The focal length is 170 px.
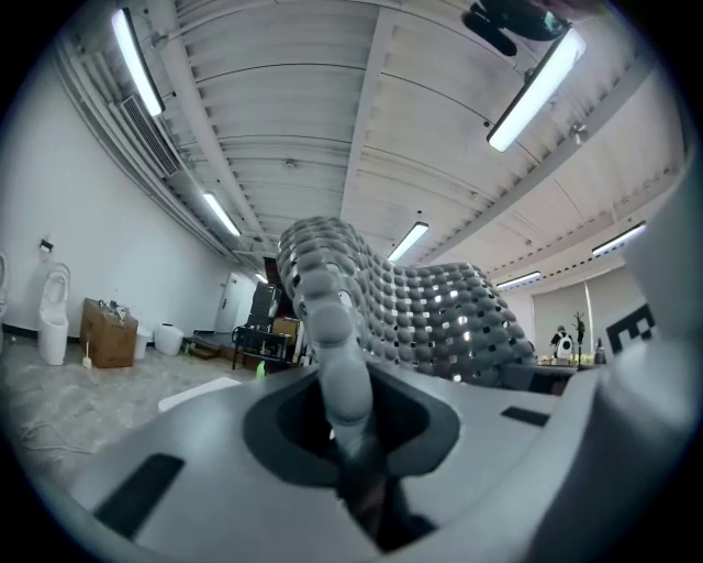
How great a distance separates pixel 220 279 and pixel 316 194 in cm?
318.7

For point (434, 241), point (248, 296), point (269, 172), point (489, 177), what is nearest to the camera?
point (489, 177)

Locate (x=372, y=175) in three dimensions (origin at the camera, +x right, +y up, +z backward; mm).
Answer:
(239, 1191, -1662)

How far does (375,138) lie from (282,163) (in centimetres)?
106.8

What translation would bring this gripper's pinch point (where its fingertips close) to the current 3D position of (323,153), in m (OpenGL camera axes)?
(-0.301, 1.392, -1.353)

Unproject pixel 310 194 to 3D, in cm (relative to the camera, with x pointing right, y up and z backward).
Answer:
(-55.9, 118.3, -205.2)

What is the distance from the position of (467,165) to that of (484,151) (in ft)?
0.78

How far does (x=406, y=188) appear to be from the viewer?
176.1 cm

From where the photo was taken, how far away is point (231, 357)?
2.77m

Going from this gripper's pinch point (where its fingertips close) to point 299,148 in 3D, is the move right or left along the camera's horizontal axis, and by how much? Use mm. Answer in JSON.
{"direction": "left", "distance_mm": 553}

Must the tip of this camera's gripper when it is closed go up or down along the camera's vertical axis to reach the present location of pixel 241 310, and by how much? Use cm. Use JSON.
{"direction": "down", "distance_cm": 80.7}

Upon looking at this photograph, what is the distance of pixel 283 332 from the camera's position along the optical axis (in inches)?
125.52

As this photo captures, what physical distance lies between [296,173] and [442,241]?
247.7 cm

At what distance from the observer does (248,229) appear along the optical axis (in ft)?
9.42

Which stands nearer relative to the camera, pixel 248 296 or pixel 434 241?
pixel 434 241

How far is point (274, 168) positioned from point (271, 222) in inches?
47.88

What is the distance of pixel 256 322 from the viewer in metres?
3.13

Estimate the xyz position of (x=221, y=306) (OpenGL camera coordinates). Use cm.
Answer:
(-326.2, -62.4, -349.8)

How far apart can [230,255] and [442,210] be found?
445.0 cm

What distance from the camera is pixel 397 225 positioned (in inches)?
96.64

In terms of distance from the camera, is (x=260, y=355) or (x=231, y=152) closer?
(x=231, y=152)

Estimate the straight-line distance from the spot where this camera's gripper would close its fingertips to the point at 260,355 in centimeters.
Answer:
352.8

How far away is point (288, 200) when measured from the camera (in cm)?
220.0

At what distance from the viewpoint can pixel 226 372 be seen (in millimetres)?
2178

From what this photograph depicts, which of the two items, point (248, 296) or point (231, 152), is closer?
point (231, 152)

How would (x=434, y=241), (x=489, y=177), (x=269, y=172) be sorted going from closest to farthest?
(x=489, y=177)
(x=269, y=172)
(x=434, y=241)

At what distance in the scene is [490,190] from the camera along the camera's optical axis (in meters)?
1.47
